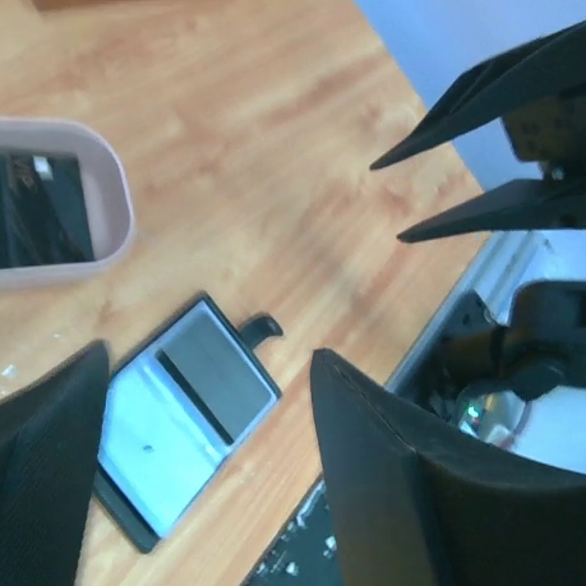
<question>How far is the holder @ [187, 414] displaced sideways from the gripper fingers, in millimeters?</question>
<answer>Left 20 millimeters</answer>
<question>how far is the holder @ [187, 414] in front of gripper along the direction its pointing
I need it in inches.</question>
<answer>About 3.7 inches</answer>
